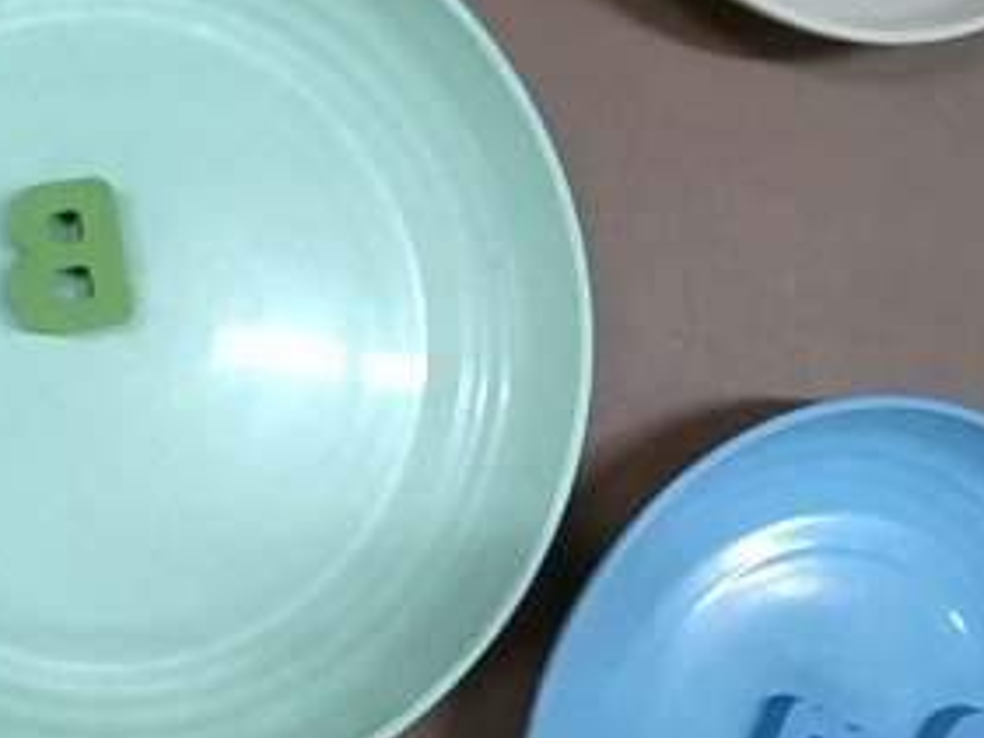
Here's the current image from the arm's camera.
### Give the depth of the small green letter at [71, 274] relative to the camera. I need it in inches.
11.0

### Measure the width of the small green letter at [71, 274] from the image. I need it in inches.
0.8

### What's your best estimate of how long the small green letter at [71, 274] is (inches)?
1.2

